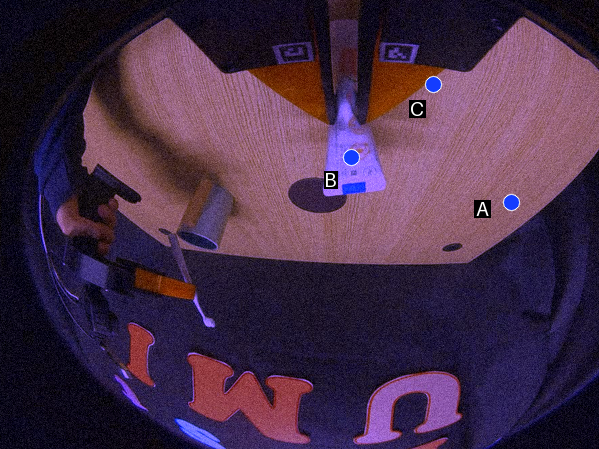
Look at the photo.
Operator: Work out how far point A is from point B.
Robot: Estimated: 39.3 cm.
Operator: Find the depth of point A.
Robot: It's 26.1 cm away.
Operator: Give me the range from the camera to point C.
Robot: The depth is 13.7 cm.
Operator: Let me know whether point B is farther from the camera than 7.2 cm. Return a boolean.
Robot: True
